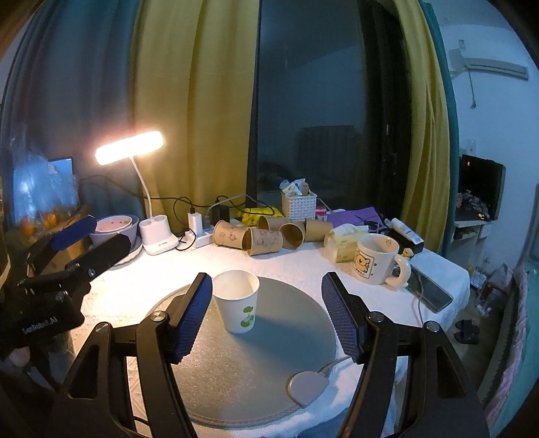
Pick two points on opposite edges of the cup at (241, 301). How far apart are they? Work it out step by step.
Physical size ≈ 5.8 cm
Edges: (214, 302), (257, 301)
Apparent size = √((257 - 214)² + (302 - 301)²) = 43 px
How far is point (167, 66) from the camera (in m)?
0.408
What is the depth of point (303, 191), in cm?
66.4
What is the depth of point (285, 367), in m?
0.226
